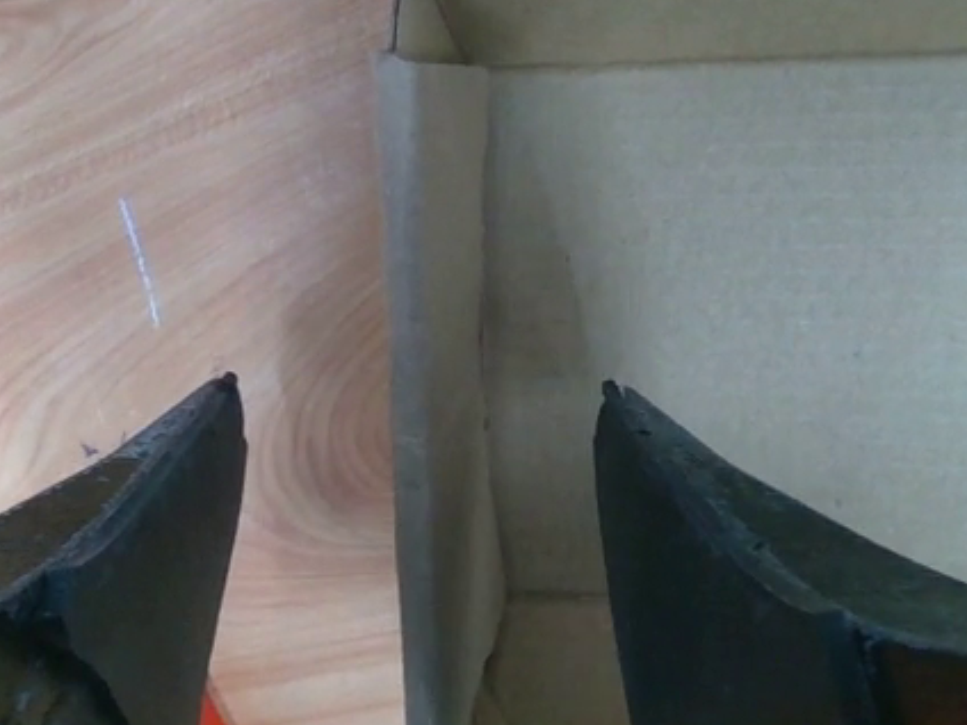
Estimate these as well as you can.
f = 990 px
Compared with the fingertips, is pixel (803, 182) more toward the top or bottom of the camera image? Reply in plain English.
Pixel (803, 182) is closer to the top edge than the fingertips.
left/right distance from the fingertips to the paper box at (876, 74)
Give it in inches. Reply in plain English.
The horizontal offset in the image from the tool tip to the paper box at (876, 74) is 2.7 inches right.
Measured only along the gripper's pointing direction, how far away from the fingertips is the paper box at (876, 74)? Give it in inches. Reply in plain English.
The fingertips would come level with the paper box at (876, 74) after a forward move of 1.4 inches.
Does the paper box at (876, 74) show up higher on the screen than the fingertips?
Yes.
